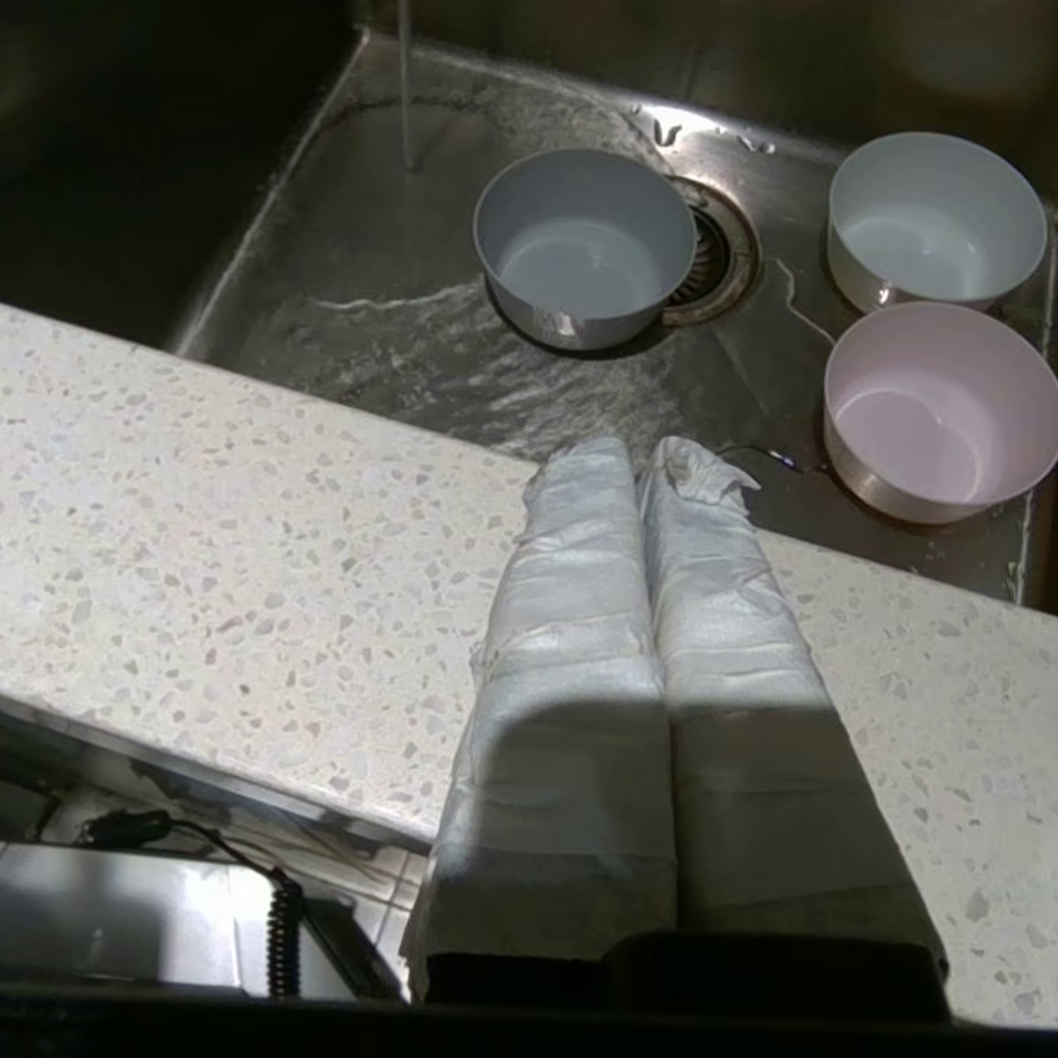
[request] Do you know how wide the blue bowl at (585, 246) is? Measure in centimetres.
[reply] 11.9 centimetres
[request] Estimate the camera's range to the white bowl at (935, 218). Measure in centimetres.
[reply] 56.5 centimetres
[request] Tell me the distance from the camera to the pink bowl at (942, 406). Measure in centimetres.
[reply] 50.8 centimetres
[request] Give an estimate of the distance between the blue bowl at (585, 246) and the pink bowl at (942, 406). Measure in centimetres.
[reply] 21.9 centimetres
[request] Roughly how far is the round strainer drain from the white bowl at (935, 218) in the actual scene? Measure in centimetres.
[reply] 13.4 centimetres
